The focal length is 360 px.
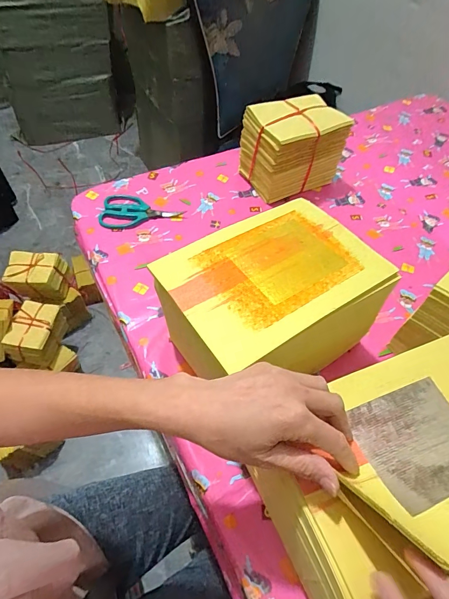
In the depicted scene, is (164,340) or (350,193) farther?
(350,193)

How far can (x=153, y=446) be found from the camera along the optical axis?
3.801ft

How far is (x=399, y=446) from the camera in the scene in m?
0.317

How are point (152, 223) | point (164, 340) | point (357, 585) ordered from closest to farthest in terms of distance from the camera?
point (357, 585)
point (164, 340)
point (152, 223)

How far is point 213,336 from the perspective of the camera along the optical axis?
13.30 inches

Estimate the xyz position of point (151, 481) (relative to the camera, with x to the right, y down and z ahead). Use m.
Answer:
(-0.121, 0.301, 0.600)

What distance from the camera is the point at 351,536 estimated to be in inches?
10.67

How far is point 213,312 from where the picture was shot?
356 mm

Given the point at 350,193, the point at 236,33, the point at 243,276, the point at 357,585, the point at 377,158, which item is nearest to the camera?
the point at 357,585

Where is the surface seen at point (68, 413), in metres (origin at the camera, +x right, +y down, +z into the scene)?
(-0.124, 0.091, 0.288)

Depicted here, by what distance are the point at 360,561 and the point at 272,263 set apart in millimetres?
269

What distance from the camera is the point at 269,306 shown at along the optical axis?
0.361 metres

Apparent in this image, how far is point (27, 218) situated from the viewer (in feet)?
5.410

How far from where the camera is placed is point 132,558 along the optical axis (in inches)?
20.55

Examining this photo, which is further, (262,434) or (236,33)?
(236,33)

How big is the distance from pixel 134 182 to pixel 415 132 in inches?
26.36

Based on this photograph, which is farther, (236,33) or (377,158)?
(236,33)

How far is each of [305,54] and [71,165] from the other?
1.265m

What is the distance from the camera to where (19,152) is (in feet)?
6.355

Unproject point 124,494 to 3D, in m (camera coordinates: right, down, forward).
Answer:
(-0.156, 0.304, 0.565)

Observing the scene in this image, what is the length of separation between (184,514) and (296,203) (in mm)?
520

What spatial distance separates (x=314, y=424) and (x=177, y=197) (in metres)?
0.542

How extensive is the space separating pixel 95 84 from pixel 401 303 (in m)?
1.934
